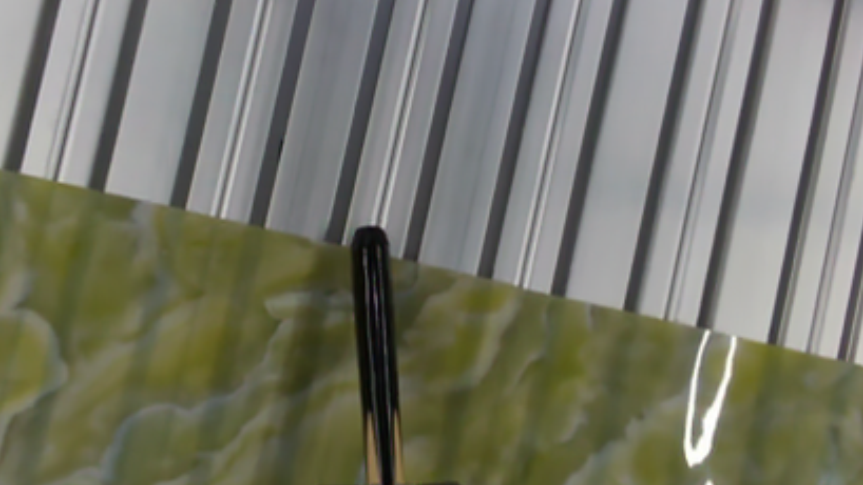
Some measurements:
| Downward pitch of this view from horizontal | 81° |
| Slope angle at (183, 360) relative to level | 1° |
